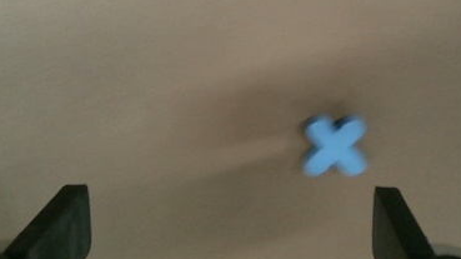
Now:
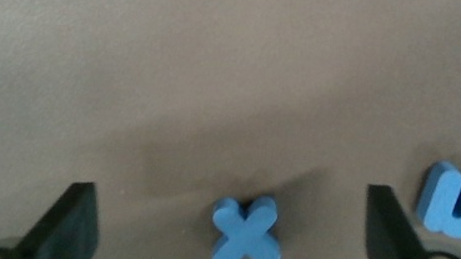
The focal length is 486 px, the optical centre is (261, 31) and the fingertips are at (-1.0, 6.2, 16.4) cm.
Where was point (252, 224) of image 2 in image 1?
[343, 136]
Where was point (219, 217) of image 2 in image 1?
[312, 130]
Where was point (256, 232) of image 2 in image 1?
[345, 143]
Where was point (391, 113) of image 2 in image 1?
out of view
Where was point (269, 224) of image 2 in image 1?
[358, 136]
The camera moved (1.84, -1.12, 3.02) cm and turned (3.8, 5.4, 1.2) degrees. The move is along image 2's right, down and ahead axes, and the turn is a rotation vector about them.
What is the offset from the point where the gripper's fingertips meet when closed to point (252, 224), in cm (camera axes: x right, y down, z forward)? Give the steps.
In image 1: (343, 136)
Lens distortion: small
With the camera's turn undone = (343, 136) rotated by (-3.8, -5.4, -1.2) degrees = (300, 168)
Parallax in y = 168 − 224 = -56 px
Pixels from centre = 168 − 31 = 137 px
Depth = (focal length × move down − pixels from centre × move ahead) ÷ parallax = (486 × (-1.12) − 137 × 3.02) ÷ (-56) = (-544.32 − 413.74) ÷ (-56) = -958.06 ÷ (-56) = 17.1 cm
Right of the camera = (x − centre x) × depth ÷ focal length = (252 − 261) × 17.1 ÷ 486 = -0.3 cm
Down from the camera = (y − centre y) × depth ÷ focal length = (224 − 31) × 17.1 ÷ 486 = 6.8 cm
Offset = (right, down, depth) − fingertips = (-0.3, 6.8, 17.1) − (-1.0, 6.2, 16.4) = (0.7, 0.6, 0.7) cm
Would closing now pinch that exact spot? maybe
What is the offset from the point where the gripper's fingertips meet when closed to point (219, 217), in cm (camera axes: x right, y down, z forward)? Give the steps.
In image 1: (312, 130)
Lens distortion: small
With the camera's turn undone = (312, 130) rotated by (-3.8, -5.4, -1.2) degrees = (269, 163)
Parallax in y = 163 − 217 = -54 px
Pixels from centre = 163 − 31 = 132 px
Depth = (focal length × move down − pixels from centre × move ahead) ÷ parallax = (486 × (-1.12) − 132 × 3.02) ÷ (-54) = (-544.32 − 398.64) ÷ (-54) = -942.96 ÷ (-54) = 17.5 cm
Right of the camera = (x − centre x) × depth ÷ focal length = (219 − 261) × 17.5 ÷ 486 = -1.5 cm
Down from the camera = (y − centre y) × depth ÷ focal length = (217 − 31) × 17.5 ÷ 486 = 6.7 cm
Offset = (right, down, depth) − fingertips = (-1.5, 6.7, 17.5) − (-1.0, 6.2, 16.4) = (-0.5, 0.5, 1.1) cm
Would closing now pinch that exact spot? maybe
